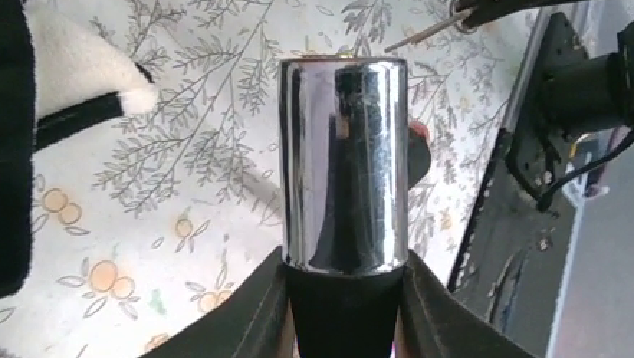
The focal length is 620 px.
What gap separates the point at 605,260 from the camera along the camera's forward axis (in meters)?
0.566

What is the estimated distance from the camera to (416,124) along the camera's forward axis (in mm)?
413

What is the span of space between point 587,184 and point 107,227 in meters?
0.458

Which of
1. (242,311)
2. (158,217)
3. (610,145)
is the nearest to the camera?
(242,311)

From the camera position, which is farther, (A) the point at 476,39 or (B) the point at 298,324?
(A) the point at 476,39

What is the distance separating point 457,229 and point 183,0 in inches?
9.35

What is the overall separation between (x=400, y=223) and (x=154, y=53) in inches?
8.36

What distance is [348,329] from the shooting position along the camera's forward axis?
11.7 cm

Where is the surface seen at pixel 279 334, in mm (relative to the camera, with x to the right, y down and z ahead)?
(-6, 26, 106)

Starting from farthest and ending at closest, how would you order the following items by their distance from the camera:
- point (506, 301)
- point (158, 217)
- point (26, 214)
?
point (506, 301) → point (158, 217) → point (26, 214)

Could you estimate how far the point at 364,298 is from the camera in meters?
0.115

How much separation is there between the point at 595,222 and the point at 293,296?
0.521 m

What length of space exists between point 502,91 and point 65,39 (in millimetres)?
365

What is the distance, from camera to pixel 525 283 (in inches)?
18.42

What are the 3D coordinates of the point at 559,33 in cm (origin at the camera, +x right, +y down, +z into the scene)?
(22.8, -13.6, 56.4)

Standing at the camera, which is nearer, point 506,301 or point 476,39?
point 506,301

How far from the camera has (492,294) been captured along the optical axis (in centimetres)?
44.1

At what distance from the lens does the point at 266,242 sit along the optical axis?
31.9cm

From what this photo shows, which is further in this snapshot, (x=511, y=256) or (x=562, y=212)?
(x=562, y=212)

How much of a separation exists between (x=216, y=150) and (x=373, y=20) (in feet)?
0.516

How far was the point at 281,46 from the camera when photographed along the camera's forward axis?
34.8 centimetres

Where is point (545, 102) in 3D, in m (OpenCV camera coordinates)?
(0.196, -0.065, 0.517)

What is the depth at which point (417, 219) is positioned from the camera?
15.82 inches
